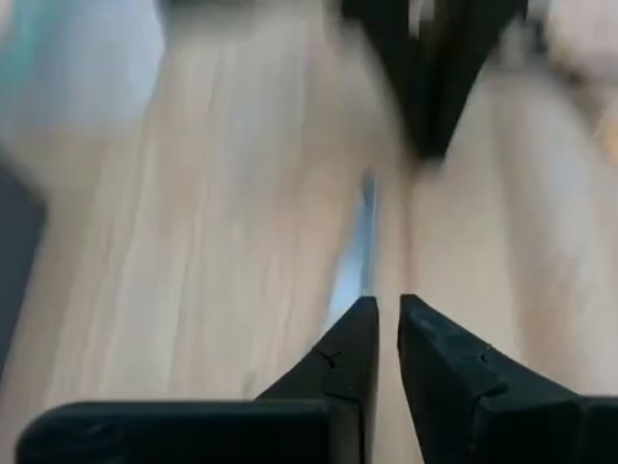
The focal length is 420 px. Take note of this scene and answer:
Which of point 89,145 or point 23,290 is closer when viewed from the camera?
point 23,290

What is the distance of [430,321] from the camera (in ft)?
0.28

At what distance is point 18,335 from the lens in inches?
7.17

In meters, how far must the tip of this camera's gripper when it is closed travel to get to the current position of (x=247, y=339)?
0.09

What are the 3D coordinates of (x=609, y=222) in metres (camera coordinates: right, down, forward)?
(0.146, -0.005, 0.189)

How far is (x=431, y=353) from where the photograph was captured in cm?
7.4

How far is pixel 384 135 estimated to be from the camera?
0.21m

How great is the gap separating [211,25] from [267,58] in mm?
41

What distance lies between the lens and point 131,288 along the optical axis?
0.19 m

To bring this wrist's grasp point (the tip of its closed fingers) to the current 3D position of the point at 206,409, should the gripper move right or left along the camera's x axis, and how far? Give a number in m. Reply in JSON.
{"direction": "left", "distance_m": 0.028}

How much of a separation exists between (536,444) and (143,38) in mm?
266

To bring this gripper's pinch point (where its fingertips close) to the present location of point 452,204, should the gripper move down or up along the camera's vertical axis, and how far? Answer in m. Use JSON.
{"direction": "up", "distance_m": 0.034}

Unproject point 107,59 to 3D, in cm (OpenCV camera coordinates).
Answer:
(-10.9, -9.3, 23.7)

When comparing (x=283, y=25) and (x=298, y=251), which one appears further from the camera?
(x=283, y=25)

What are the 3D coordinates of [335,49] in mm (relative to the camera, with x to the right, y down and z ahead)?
(15, -102, 234)

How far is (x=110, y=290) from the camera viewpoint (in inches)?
7.40

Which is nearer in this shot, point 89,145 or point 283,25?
point 89,145

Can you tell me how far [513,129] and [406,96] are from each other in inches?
3.40

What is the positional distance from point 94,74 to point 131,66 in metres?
0.02

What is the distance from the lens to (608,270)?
180 millimetres

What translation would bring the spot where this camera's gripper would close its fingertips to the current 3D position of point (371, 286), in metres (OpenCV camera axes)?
(0.008, 0.004, 0.075)

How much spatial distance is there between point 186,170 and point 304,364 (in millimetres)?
160

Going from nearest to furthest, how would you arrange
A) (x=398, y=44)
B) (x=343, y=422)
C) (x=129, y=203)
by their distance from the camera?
(x=343, y=422) → (x=398, y=44) → (x=129, y=203)

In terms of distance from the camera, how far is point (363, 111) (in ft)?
0.71

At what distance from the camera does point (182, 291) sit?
0.611 feet

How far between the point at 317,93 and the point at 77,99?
12.4 cm

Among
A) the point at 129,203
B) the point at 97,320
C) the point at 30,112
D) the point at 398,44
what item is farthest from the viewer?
the point at 30,112
